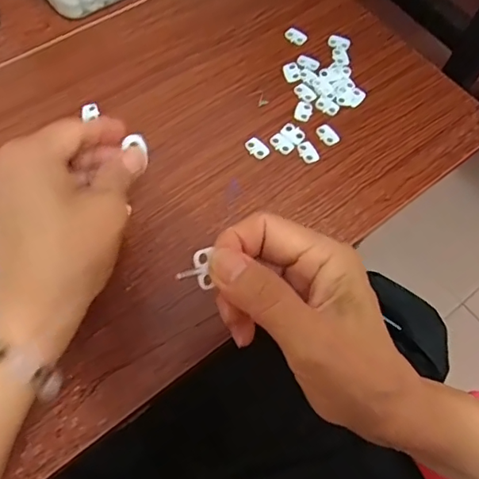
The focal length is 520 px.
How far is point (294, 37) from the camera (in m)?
0.454
